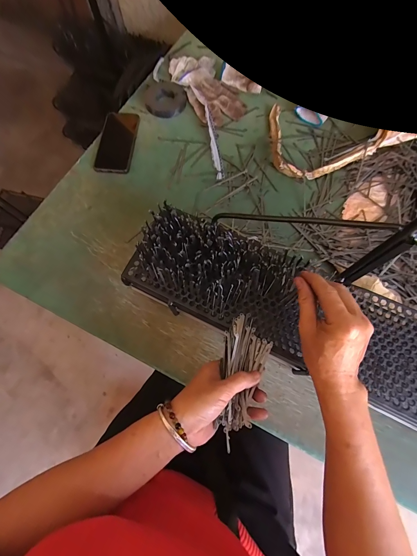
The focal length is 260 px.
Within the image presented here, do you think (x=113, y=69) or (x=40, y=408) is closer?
(x=40, y=408)

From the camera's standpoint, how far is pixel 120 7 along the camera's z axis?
105.6cm

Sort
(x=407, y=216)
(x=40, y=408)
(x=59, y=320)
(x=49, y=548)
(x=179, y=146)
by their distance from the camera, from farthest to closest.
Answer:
(x=59, y=320) > (x=40, y=408) > (x=179, y=146) > (x=407, y=216) > (x=49, y=548)

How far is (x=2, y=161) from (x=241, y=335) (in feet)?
5.558

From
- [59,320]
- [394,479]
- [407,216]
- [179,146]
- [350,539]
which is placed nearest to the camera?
[350,539]

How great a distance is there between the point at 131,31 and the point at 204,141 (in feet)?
3.093

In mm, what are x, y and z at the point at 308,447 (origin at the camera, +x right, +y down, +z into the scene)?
(147, 250, 391)

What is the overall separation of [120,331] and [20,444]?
2.864 ft

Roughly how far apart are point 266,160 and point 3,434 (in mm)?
1256

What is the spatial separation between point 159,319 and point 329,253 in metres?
0.334

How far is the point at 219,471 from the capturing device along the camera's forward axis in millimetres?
388

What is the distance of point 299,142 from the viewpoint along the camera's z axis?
0.601m

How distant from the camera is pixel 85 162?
58.0cm

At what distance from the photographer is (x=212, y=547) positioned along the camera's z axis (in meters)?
0.276

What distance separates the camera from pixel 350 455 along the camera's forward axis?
0.257 m

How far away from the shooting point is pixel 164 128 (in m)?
0.618

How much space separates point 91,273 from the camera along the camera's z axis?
1.608ft

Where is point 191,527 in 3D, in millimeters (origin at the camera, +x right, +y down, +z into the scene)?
(-19, 274, 292)

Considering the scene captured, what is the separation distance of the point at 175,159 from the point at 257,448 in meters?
0.586

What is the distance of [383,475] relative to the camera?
26.2 centimetres

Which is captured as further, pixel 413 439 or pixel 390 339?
pixel 390 339

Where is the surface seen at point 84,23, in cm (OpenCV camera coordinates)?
(-47.1, -96.8, 100.8)

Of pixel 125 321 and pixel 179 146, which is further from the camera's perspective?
pixel 179 146
